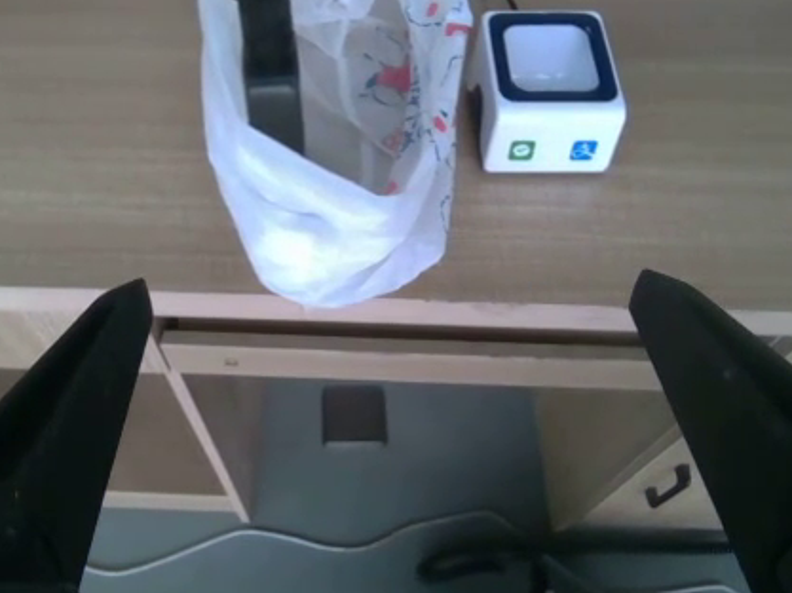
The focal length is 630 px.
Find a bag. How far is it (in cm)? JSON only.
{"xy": [340, 210], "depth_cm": 32.3}
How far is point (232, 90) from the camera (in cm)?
34.6
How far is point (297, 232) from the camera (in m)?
0.34
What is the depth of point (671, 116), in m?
0.52
